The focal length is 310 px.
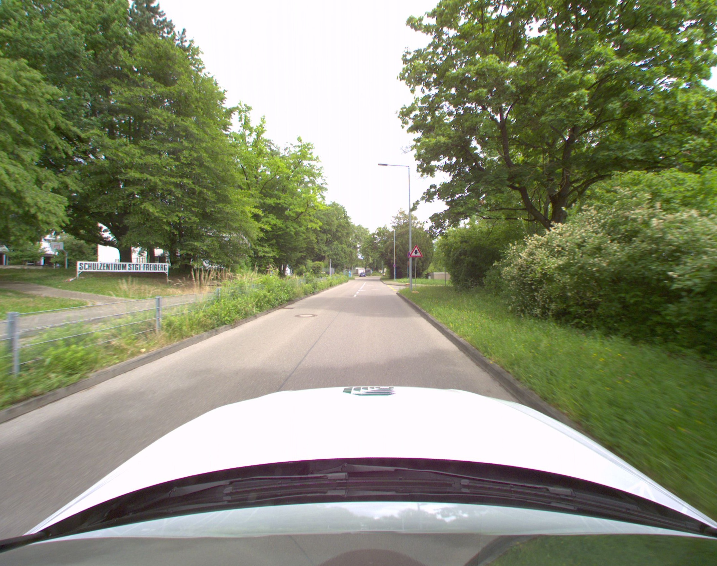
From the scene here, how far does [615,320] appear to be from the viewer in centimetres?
602

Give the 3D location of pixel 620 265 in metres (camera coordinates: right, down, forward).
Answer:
(4.63, -0.30, 5.42)

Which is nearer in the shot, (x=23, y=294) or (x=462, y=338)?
(x=462, y=338)

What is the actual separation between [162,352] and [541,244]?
840cm

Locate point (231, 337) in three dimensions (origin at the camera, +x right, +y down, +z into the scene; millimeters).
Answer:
(-2971, 1253, 7453)

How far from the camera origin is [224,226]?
20825 millimetres

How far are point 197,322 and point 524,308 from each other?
856 cm

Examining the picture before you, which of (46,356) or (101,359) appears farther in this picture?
(101,359)

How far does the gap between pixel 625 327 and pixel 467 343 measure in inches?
112

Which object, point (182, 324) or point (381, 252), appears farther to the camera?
point (381, 252)

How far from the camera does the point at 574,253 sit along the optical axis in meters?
6.72

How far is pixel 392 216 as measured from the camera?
190ft

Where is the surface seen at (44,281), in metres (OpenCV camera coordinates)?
(-14.99, -0.07, 15.22)

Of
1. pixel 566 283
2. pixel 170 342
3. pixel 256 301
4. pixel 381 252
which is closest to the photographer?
pixel 170 342

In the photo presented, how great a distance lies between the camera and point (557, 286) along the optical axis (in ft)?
22.5

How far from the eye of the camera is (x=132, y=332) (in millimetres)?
5744

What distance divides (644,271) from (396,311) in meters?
7.57

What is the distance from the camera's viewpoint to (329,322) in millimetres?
9312

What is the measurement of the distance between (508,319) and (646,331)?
2.38m

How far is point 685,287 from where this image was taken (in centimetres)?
440

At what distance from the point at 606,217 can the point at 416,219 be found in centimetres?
5070

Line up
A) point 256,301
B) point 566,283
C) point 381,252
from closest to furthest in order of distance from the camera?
1. point 566,283
2. point 256,301
3. point 381,252

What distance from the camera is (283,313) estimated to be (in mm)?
11155
